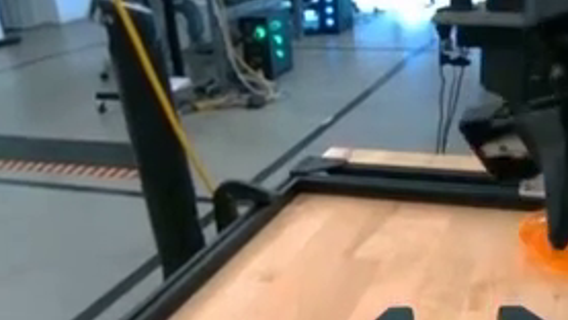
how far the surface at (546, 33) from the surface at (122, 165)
~3.60 m
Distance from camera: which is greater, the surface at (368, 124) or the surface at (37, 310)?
The surface at (368, 124)
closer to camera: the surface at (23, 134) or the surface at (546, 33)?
The surface at (546, 33)
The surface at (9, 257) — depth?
~2.86 m
